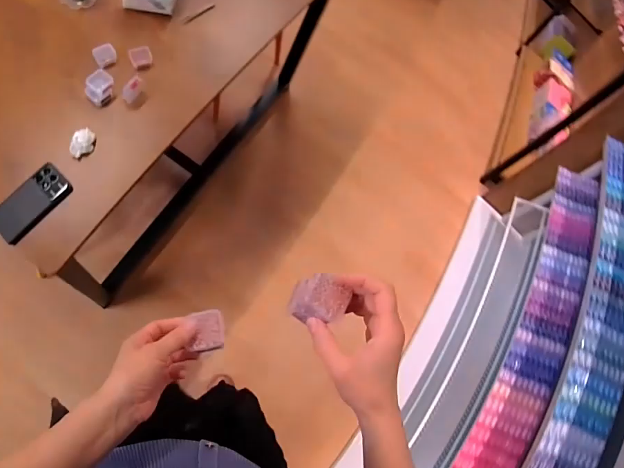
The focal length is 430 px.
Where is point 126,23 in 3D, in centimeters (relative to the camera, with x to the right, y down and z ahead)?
(-38.4, -46.7, 78.3)

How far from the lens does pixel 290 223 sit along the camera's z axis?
5.094 feet

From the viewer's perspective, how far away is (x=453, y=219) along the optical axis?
70.76 inches

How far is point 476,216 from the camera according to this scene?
174.7 cm

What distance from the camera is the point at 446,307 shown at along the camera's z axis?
1637 mm

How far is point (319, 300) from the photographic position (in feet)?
1.34

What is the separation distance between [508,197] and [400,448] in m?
1.53

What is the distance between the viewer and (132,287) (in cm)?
127.6

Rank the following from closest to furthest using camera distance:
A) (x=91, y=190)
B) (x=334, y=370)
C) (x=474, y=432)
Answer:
(x=334, y=370), (x=91, y=190), (x=474, y=432)

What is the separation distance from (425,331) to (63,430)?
4.752 ft

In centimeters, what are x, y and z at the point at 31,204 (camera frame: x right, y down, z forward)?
(-48.0, -5.0, 62.1)

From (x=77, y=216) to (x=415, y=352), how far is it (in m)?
1.28

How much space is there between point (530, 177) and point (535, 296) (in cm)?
59.0

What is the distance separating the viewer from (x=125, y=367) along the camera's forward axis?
1.235ft

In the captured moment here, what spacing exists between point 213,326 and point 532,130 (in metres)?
1.99

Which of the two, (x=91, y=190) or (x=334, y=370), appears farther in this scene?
(x=91, y=190)

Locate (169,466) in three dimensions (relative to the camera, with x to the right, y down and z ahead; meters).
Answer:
(-0.145, 0.266, 0.411)

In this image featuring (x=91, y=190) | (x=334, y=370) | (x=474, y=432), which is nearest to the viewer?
(x=334, y=370)

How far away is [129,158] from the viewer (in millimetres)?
720

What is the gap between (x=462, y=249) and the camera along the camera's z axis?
173.5 cm

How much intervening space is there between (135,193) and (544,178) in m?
1.64

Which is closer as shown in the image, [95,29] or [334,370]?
[334,370]
